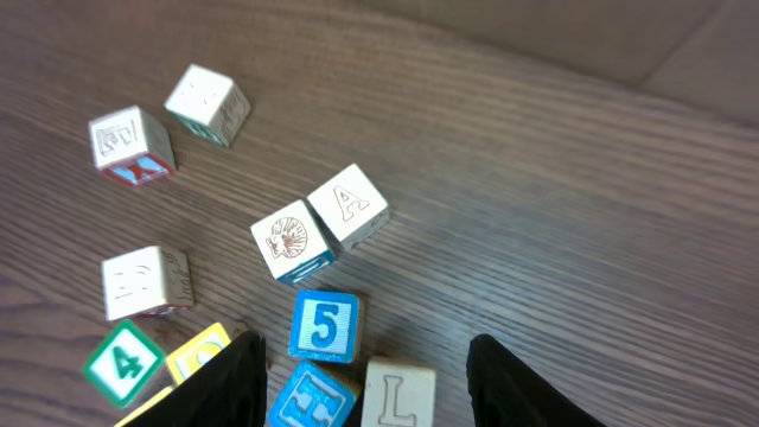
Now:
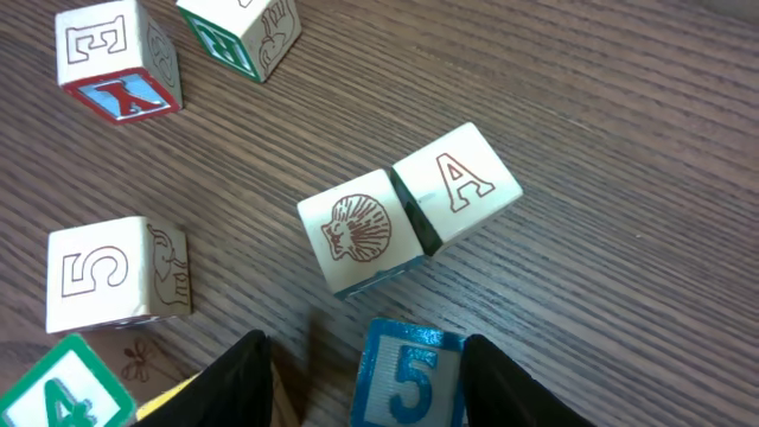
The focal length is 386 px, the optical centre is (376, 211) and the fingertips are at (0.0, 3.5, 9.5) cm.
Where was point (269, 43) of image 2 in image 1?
[228, 121]
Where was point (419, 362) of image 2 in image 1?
[328, 312]
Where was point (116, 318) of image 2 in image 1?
[148, 308]
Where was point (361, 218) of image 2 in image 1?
[289, 232]
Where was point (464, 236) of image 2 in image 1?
[361, 235]
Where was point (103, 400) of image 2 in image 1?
[146, 355]
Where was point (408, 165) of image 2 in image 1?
[316, 195]
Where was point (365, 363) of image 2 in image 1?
[296, 317]
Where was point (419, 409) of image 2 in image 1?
[329, 338]
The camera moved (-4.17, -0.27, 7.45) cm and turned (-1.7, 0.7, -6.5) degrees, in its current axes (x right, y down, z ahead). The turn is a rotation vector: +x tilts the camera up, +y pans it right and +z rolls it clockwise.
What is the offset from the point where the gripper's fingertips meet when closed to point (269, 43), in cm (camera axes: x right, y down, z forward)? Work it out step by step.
Same point in image 1: (228, 121)
Lens distortion: small
Corrected for the turn = (228, 121) rotated by (1.7, -0.7, 6.5) degrees = (233, 92)
Parallax in y = 92 - 43 = 49 px
Pixels from centre = 92 - 211 = -119 px
Depth = (focal length * move down - pixels from centre * move ahead) / parallax = (386 * (-0.27) - (-119) * 7.45) / 49 = (-104.22 - (-886.55)) / 49 = 782.33 / 49 = 16.0 cm
Right of the camera = (x - centre x) * depth / focal length = (269 - 376) * 16.0 / 386 = -4.4 cm
Down from the camera = (y - centre y) * depth / focal length = (43 - 211) * 16.0 / 386 = -7.0 cm
Offset = (right, down, depth) - fingertips = (-4.4, -7.0, 16.0) - (0.0, 3.5, 9.5) = (-4.4, -10.5, 6.5) cm
Between the fingers? no
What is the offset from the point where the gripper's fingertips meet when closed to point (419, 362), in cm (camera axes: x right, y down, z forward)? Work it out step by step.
Same point in image 1: (328, 312)
Lens distortion: small
Corrected for the turn = (328, 312) rotated by (1.7, -0.7, 6.5) degrees = (313, 294)
Parallax in x = 313 - 419 = -106 px
Pixels from centre = 313 - 376 = -63 px
Depth = (focal length * move right - pixels from centre * move ahead) / parallax = (386 * (-4.17) - (-63) * 7.45) / (-106) = (-1609.62 - (-469.35)) / (-106) = -1140.27 / (-106) = 10.8 cm
Right of the camera = (x - centre x) * depth / focal length = (419 - 376) * 10.8 / 386 = 1.2 cm
Down from the camera = (y - centre y) * depth / focal length = (362 - 211) * 10.8 / 386 = 4.2 cm
Offset = (right, down, depth) - fingertips = (1.2, 4.2, 10.8) - (0.0, 3.5, 9.5) = (1.2, 0.7, 1.3) cm
Between the fingers? maybe
